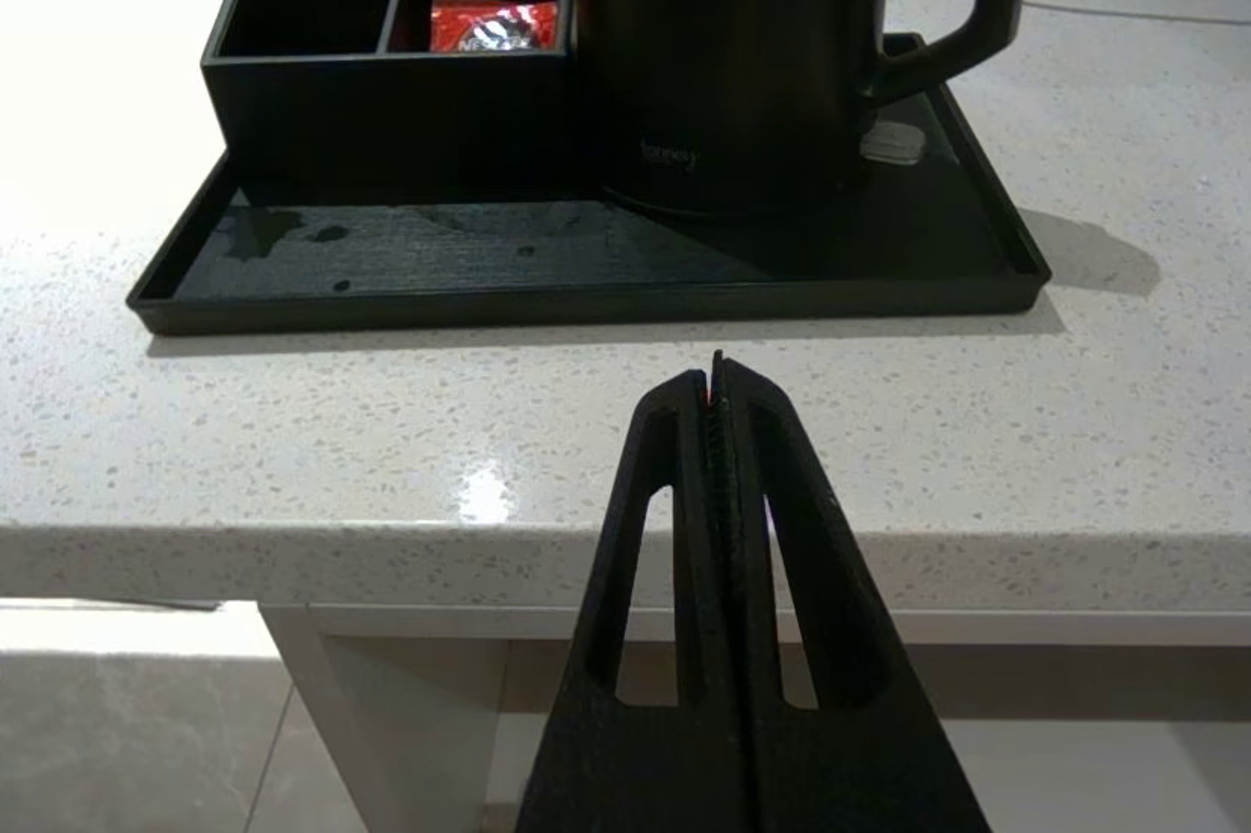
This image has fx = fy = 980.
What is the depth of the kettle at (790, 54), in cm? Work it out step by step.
True span ≈ 16.4 cm
Endpoints: (574, 54), (994, 54)
Span in the image = 994 − 574 = 420 px
Depth = focal length × true span ÷ span in the image = 980 × 16.4 ÷ 420 = 38.3 cm
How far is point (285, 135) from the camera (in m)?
0.429
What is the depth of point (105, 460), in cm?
31.1
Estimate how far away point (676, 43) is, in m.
0.363
